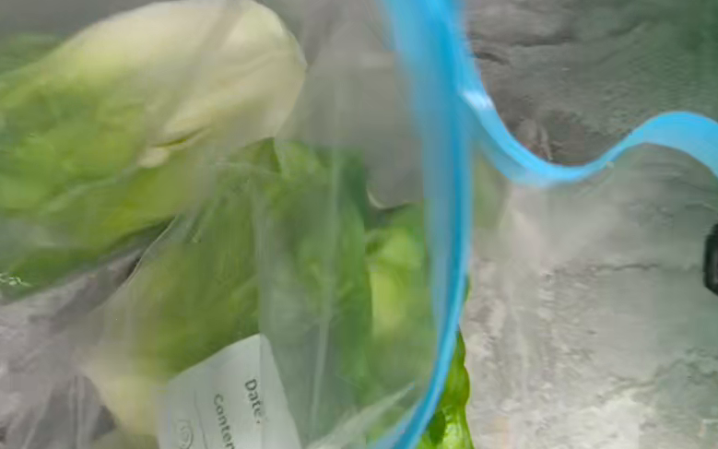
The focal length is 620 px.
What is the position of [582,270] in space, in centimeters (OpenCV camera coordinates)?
(11.3, 2.2, 32.6)

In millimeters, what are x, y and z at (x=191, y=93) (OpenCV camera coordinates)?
(-89, -64, 320)

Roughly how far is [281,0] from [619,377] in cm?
26.5

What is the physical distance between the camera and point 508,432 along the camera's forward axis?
12.23 inches

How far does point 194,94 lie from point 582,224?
0.694ft

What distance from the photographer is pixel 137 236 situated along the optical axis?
1.086 ft

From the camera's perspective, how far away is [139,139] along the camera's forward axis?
31.8 centimetres

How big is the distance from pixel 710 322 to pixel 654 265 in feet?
0.12

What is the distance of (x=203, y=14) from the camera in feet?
1.06

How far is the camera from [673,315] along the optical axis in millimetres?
319

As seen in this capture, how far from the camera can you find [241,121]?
0.33 metres

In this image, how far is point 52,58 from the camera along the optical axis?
12.24 inches

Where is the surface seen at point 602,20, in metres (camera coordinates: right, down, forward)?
(0.131, -0.104, 0.352)

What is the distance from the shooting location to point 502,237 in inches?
13.03

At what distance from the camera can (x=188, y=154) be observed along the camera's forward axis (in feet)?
1.06

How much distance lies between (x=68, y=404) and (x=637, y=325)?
300 millimetres
